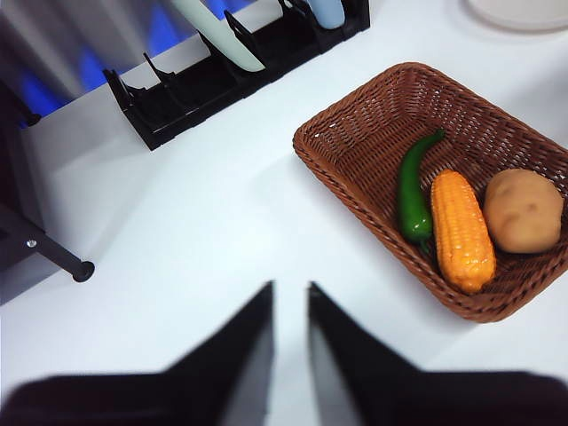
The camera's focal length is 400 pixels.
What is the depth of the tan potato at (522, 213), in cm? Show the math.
Real size ≈ 8.0 cm
Edge pixels: (517, 253), (528, 171)
Size in the image = √((528 - 517)² + (253 - 171)²) = 83 px
Depth = focal length · real size / size in the image = 400 · 8.0 / 83 = 38.6 cm
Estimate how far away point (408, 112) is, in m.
0.525
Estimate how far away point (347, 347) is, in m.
0.086
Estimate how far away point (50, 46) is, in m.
0.657
